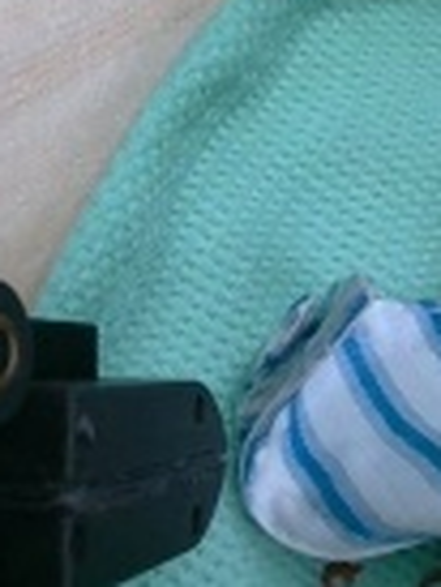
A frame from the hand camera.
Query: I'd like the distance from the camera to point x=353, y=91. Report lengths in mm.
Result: 146 mm
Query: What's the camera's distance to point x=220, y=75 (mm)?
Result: 134 mm
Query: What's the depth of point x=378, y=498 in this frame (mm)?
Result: 115 mm
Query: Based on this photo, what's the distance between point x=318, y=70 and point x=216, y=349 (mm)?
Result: 47 mm
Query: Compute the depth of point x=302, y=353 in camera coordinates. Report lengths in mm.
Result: 123 mm
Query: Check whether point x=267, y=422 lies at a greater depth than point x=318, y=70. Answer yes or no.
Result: no
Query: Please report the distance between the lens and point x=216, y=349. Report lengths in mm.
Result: 129 mm
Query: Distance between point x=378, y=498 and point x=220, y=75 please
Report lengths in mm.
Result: 63 mm
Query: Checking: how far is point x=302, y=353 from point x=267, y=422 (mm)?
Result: 10 mm
